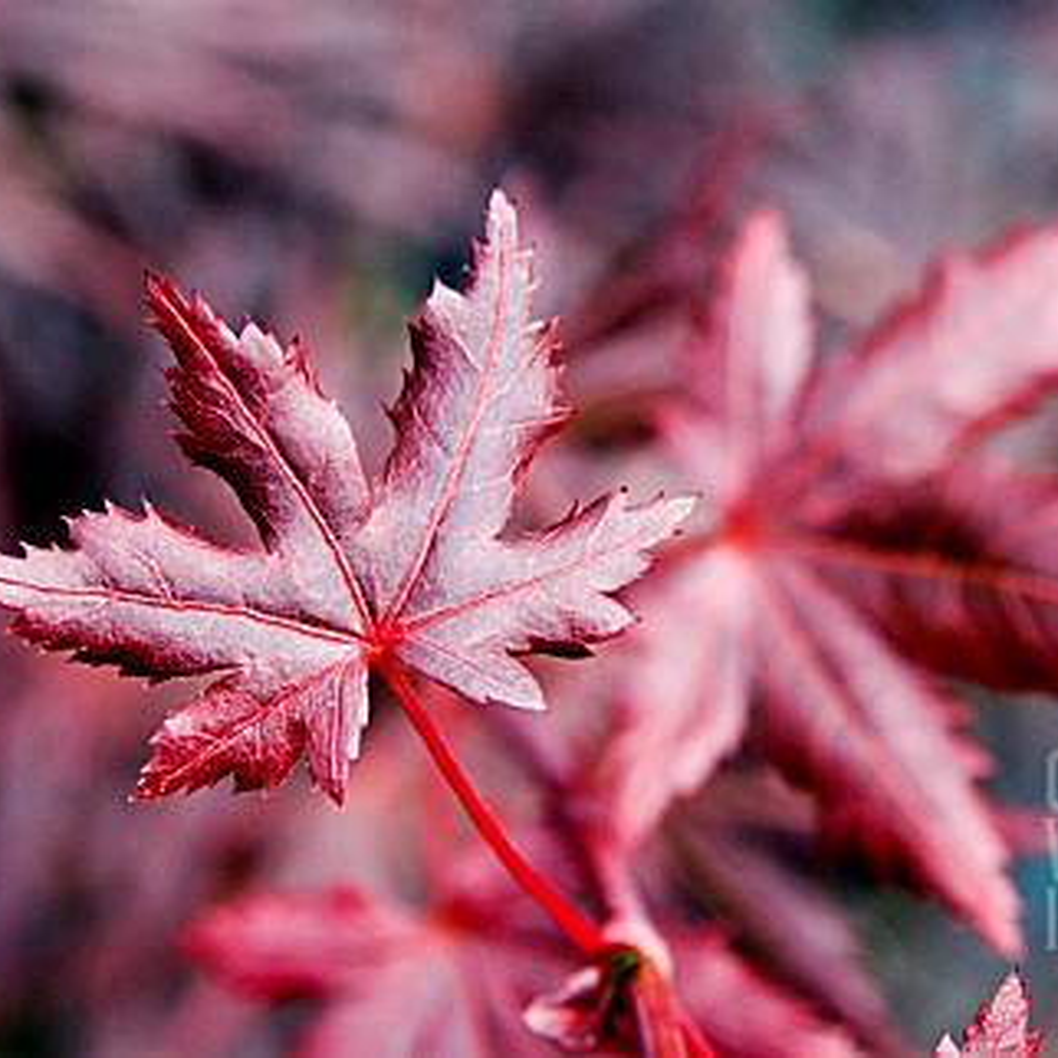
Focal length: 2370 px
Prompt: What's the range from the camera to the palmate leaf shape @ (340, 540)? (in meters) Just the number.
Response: 0.192

